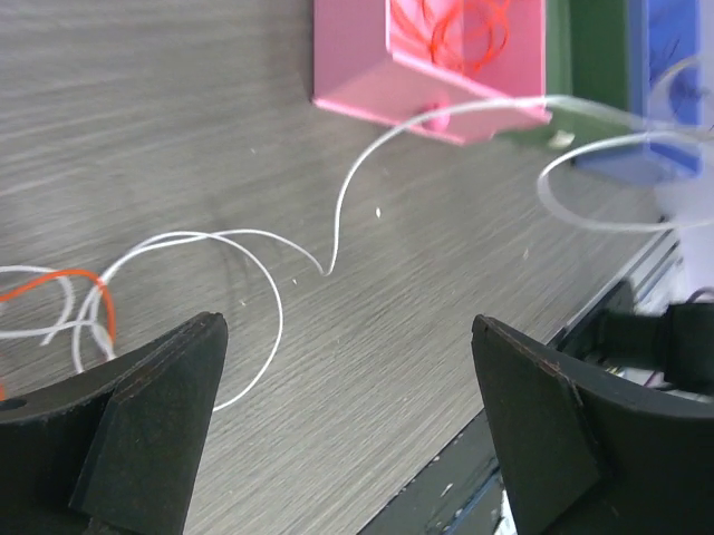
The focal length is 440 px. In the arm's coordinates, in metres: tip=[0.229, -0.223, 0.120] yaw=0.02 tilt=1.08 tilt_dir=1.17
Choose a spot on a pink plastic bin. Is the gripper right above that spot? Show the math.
Pink plastic bin: pixel (373, 77)
Going straight down, the gripper lands at: (228, 313)
Gap right in the picture ≈ 0.056 m
Gap up in the picture ≈ 0.127 m
Picture right, in the arm's axes = (cos(yaw), sin(yaw)) = (cos(0.02), sin(0.02)) = (1.000, 0.020)
Picture up, in the arm's axes = (-sin(yaw), cos(yaw)) = (-0.020, 1.000)
Move = gap right × picture right + gap up × picture up = 0.056 × (1.000, 0.020) + 0.127 × (-0.020, 1.000) = (0.053, 0.128) m
Target = tip + move = (0.229, -0.223) + (0.053, 0.128) = (0.282, -0.095) m
Length of the move = √(0.053² + 0.128²) = 0.139 m
Lined up (within 0.02 m)? 0.139 ≥ 0.02, so no
